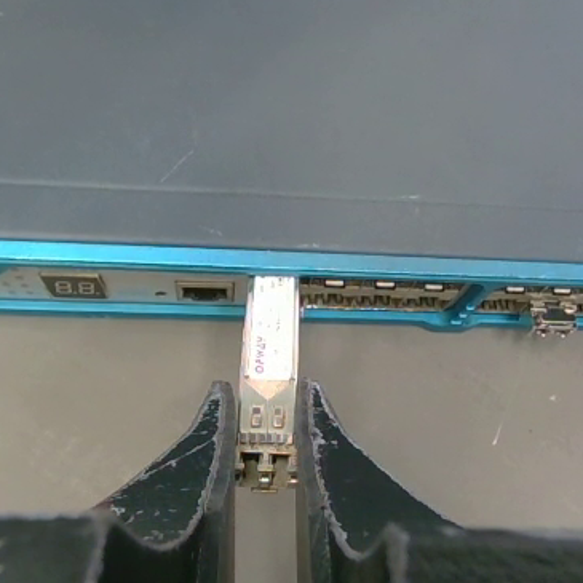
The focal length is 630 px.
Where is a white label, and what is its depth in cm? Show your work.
Location: (277, 301)
Endpoints: (250, 327), (296, 329)
Span in pixels = √((296 − 250)² + (329 − 327)²) = 46 px
Physical span ≈ 1.1 cm
Distance = focal length × physical span ÷ span in pixels = 630 × 1.1 ÷ 46 = 15.1 cm
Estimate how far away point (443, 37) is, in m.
0.192
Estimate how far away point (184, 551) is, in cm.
4.1
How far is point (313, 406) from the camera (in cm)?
12.3
